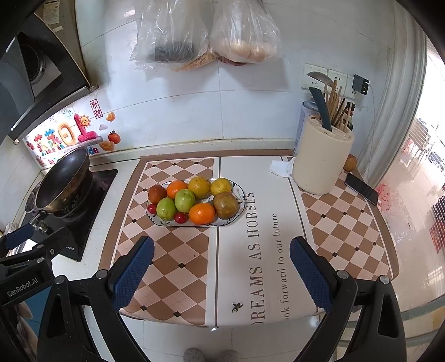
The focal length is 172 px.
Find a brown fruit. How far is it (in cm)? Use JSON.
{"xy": [225, 206], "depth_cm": 40.1}
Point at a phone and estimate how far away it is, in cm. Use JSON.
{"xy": [361, 188], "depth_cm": 46.2}
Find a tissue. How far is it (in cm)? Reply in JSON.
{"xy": [280, 168], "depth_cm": 54.6}
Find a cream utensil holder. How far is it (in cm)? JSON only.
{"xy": [322, 158], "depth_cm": 38.5}
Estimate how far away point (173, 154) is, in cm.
64.7
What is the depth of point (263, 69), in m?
0.412
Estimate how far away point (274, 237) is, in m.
0.403
